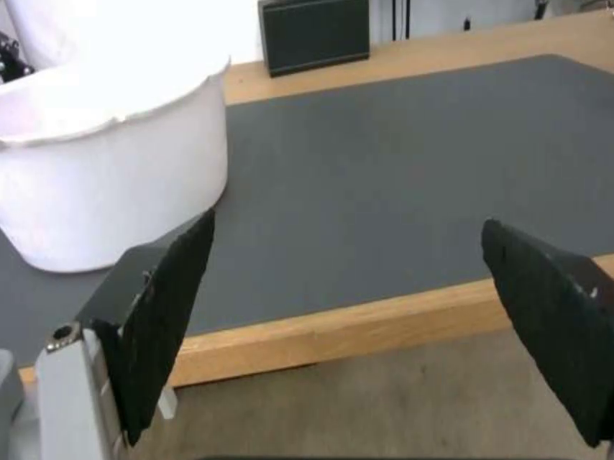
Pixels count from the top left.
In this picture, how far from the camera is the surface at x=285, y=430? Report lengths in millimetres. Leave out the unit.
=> 1039
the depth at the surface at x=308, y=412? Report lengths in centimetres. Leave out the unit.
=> 106.8
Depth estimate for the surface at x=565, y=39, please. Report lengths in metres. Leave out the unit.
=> 0.634
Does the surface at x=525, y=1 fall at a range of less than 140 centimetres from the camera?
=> No.
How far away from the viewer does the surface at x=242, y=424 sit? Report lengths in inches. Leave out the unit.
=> 42.4
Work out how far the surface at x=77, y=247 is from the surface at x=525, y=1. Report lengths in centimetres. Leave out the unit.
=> 356.2
